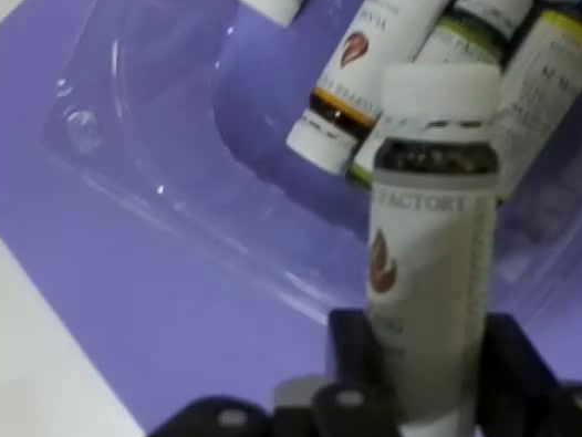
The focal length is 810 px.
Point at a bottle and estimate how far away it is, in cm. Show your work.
Location: (434, 166)
Opposite edges: (370, 258), (489, 267)
Size in pixels = sqrt((489 - 370)^2 + (267 - 258)^2) = 119 px
Physical size: about 2.3 cm
Depth = focal length * physical size / size in pixels = 810 * 2.3 / 119 = 15.7 cm
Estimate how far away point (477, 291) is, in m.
0.156
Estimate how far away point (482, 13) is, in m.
0.253
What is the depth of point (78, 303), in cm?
31.9
